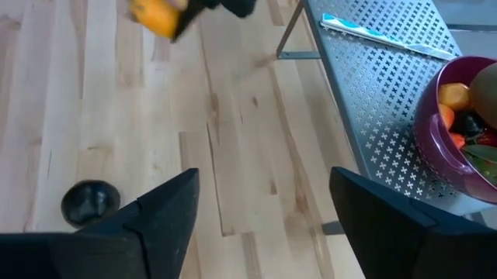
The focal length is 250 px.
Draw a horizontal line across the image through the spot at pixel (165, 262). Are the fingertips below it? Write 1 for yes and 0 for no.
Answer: 0
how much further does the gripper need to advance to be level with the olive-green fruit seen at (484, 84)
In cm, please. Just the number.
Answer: 13.0
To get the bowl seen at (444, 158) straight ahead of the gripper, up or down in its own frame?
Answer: down
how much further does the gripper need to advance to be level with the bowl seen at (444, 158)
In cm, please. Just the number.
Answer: 7.7
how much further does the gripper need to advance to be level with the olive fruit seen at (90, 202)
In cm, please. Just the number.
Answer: 14.3
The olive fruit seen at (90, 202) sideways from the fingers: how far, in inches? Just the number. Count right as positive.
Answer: -7.3
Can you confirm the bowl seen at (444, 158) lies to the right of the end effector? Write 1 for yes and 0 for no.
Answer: 1
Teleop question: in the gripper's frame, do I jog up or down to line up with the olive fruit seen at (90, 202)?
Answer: down
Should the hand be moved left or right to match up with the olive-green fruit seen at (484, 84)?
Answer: right
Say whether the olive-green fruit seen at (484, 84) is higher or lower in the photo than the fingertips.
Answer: higher
